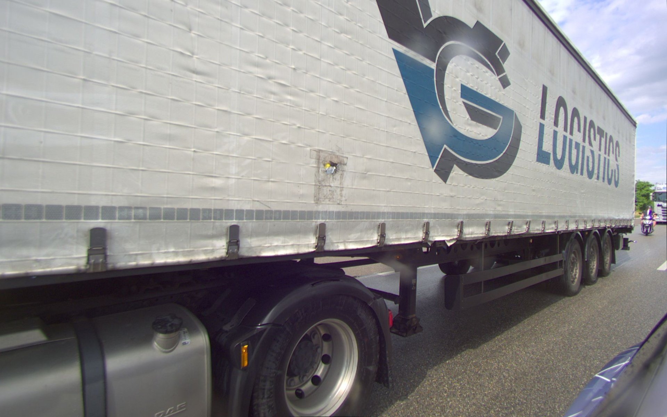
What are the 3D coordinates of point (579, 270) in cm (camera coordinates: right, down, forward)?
(443, 111, 608)

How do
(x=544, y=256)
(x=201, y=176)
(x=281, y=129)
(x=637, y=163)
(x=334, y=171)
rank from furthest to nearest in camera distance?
1. (x=637, y=163)
2. (x=544, y=256)
3. (x=334, y=171)
4. (x=281, y=129)
5. (x=201, y=176)

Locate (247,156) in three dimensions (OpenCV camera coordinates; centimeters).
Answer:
(-41, -23, 171)

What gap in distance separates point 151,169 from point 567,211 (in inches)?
225

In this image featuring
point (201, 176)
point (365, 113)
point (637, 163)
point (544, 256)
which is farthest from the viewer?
point (637, 163)

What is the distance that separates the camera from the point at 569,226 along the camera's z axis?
5.28 meters

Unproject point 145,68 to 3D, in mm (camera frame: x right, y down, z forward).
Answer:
(-709, -506, 1333)

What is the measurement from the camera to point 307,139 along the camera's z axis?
69.6 inches

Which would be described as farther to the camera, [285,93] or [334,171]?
[334,171]

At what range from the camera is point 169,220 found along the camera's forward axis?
1438 mm

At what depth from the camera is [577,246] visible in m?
5.90

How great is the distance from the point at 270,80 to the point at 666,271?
34.1 ft

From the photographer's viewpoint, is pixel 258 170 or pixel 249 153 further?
pixel 249 153

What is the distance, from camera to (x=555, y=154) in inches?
188

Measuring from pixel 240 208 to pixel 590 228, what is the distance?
6855 mm

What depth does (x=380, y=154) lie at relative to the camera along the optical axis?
7.35 feet

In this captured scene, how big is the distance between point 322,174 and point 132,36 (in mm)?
1013

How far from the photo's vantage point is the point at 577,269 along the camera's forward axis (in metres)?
6.03

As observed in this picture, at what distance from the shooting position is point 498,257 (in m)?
6.87

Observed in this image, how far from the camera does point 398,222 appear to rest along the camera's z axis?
8.15ft

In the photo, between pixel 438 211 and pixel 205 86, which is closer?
pixel 205 86

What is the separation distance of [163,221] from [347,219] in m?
1.12

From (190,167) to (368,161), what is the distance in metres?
1.09
